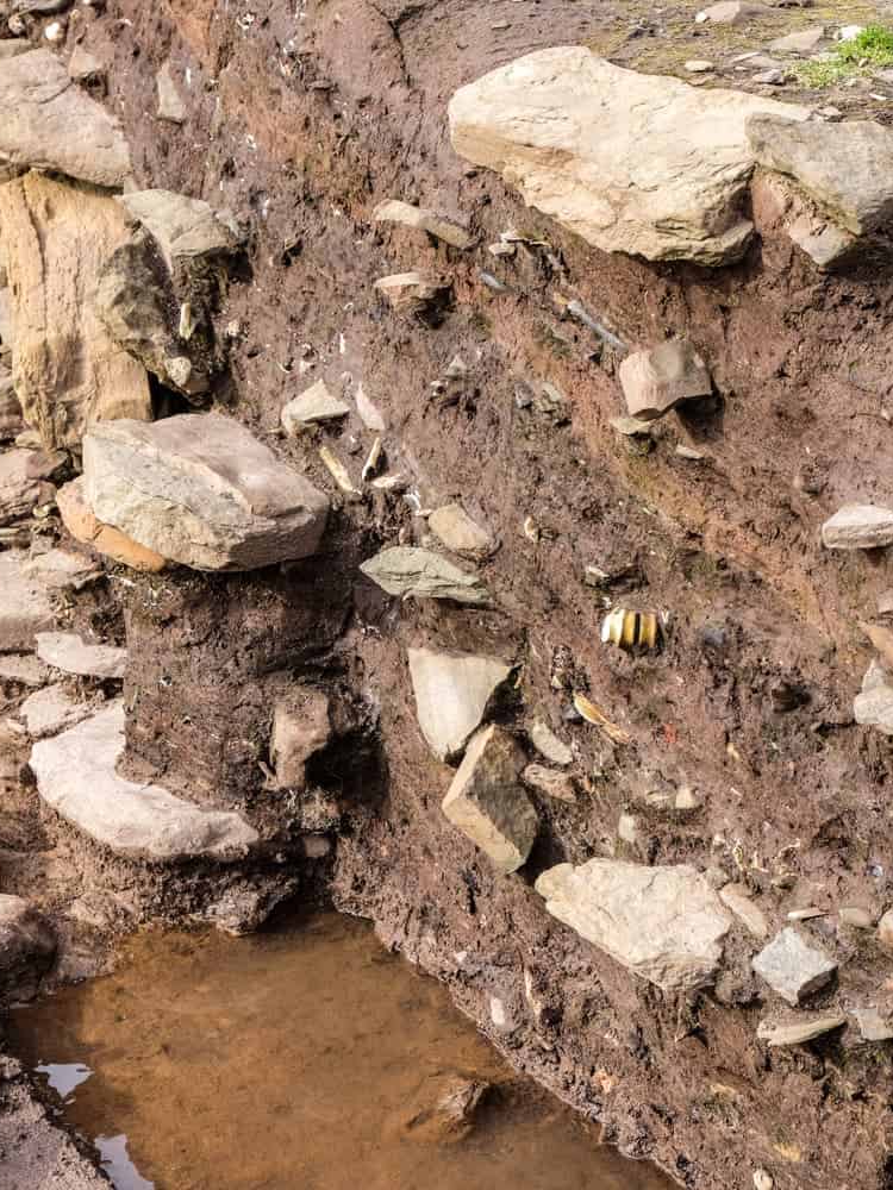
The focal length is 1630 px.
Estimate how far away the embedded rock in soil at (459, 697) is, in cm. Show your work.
Edge pixels: (440, 650), (440, 760)
Physical span ≈ 23.7 cm
Apparent span = 760 − 650 = 110 px
Distance from the camera = focal length × physical span / apparent span = 1630 × 23.7 / 110 = 351.2 cm
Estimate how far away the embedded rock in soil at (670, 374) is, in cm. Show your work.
Edge pixels: (621, 391), (705, 363)
Physical span ≈ 15.7 cm
Apparent span = √((705 − 621)² + (391 − 363)²) = 89 px
Distance from the camera = focal length × physical span / apparent span = 1630 × 15.7 / 89 = 287.5 cm
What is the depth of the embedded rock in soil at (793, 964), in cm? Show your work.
Edge pixels: (772, 937), (823, 988)
Physical span ≈ 12.6 cm
Apparent span = √((823 − 772)² + (988 − 937)²) = 72 px
Distance from the camera = focal length × physical span / apparent span = 1630 × 12.6 / 72 = 285.2 cm
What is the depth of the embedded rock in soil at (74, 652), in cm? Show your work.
Edge pixels: (35, 646), (125, 665)
Physical span ≈ 26.3 cm
Apparent span = √((125 − 35)² + (665 − 646)²) = 92 px
Distance from the camera = focal length × physical span / apparent span = 1630 × 26.3 / 92 = 466.0 cm
